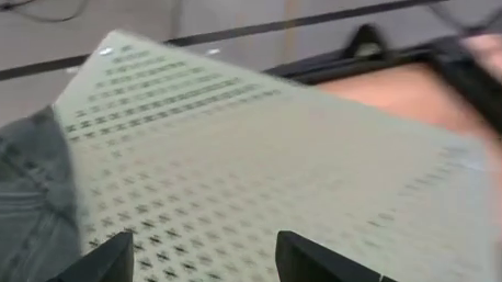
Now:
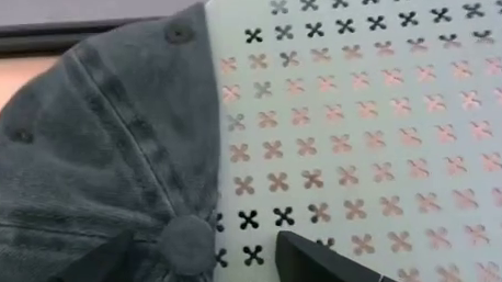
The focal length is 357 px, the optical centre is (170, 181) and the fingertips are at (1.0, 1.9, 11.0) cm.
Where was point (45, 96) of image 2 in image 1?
out of view
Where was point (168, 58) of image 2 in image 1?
[37, 131]
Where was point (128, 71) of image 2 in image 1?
[18, 140]
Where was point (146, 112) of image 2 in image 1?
[31, 157]
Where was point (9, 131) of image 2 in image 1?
out of view
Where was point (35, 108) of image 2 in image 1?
out of view
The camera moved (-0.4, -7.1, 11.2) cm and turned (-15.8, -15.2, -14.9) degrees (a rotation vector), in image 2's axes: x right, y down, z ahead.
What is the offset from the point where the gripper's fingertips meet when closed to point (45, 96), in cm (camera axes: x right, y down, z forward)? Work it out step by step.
Match in image 1: out of view, so can't triangulate
Depth ≈ 12.0 cm
Right of the camera = (x - centre x) · depth / focal length = (45 - 170) · 12.0 / 357 = -4.2 cm
Down from the camera = (y - centre y) · depth / focal length = (96 - 181) · 12.0 / 357 = -2.9 cm
Offset = (right, down, depth) - fingertips = (-4.2, -2.9, 12.0) - (1.0, 1.9, 11.0) = (-5.2, -4.8, 1.0) cm
If I closed now, would that point be between the fingertips? no
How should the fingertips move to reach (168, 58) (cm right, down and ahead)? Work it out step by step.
Match in image 1: (37, 131)
Lens distortion: small
Without the rotation = (37, 131) rotated by (15.8, 15.2, 14.9) degrees = (160, 8)
Parallax in y = 8 - 58 = -50 px
Pixels from centre = 8 - 181 = -173 px
Depth = (focal length · move down - pixels from centre · move ahead) / parallax = (357 · (-7.1) - (-173) · 11.2) / (-50) = (-2534.7 - (-1937.6)) / (-50) = -597.1 / (-50) = 11.9 cm
Right of the camera = (x - centre x) · depth / focal length = (168 - 170) · 11.9 / 357 = -0.1 cm
Down from the camera = (y - centre y) · depth / focal length = (58 - 181) · 11.9 / 357 = -4.1 cm
Offset = (right, down, depth) - fingertips = (-0.1, -4.1, 11.9) - (1.0, 1.9, 11.0) = (-1.1, -6.0, 0.9) cm
If I closed now, would that point be between the fingertips? no
